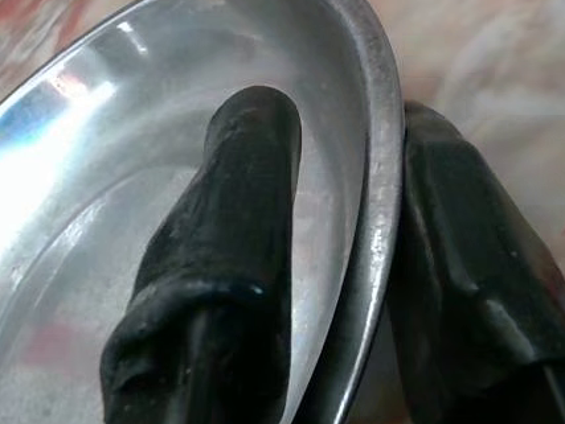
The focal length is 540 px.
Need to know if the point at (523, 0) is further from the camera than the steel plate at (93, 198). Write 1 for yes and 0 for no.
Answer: 0
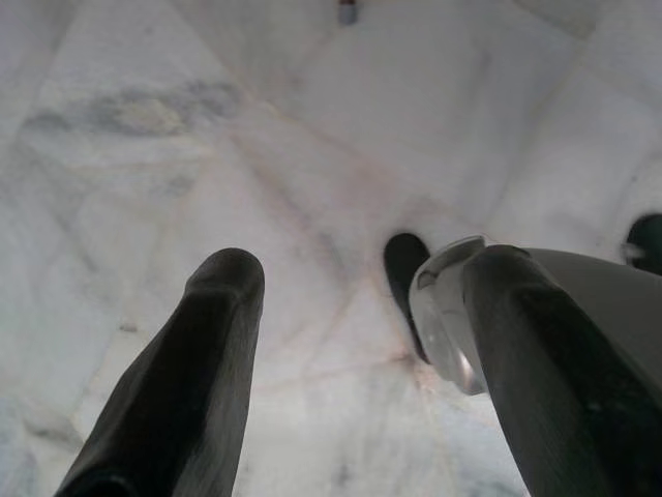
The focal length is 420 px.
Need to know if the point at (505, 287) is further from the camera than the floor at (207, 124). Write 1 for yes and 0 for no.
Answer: 0
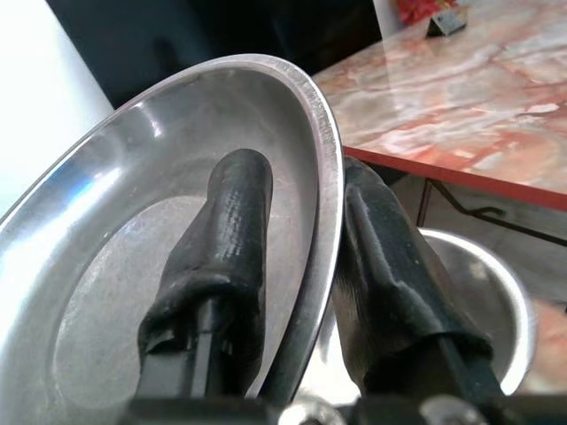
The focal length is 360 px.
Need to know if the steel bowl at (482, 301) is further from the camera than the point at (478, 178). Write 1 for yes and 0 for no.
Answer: 0
